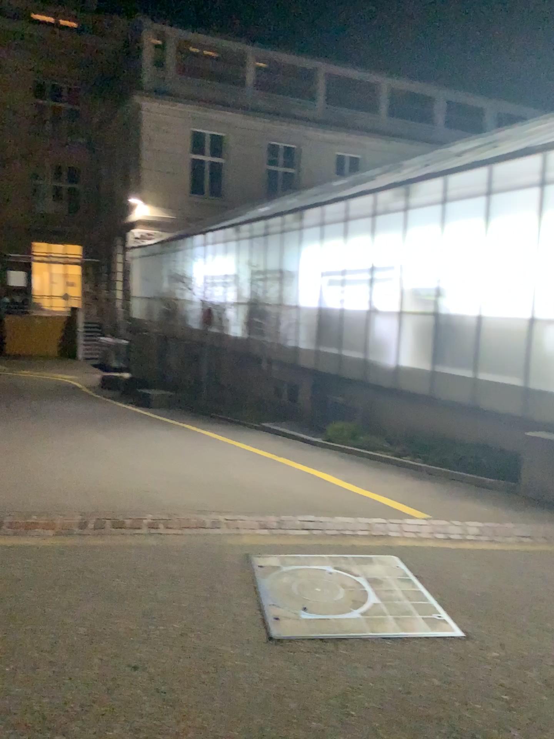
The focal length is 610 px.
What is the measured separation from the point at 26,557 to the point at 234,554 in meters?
1.37

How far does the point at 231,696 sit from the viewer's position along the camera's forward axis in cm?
272

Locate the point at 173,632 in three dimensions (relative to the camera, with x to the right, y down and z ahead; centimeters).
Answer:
(-54, 142, 321)

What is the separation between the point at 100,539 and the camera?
14.3 feet

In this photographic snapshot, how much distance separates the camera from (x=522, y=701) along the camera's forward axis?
9.19 feet

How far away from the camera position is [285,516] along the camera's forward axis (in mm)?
4977

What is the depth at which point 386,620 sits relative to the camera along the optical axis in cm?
345

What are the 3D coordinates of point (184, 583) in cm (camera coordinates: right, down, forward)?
(-56, 137, 379)

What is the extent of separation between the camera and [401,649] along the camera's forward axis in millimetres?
3170

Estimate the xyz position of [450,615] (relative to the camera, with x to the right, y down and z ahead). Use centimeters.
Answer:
(102, 148, 359)

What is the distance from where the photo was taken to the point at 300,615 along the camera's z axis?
3.46 m

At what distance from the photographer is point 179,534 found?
179 inches

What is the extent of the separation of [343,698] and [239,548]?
173cm

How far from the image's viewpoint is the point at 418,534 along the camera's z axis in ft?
15.9
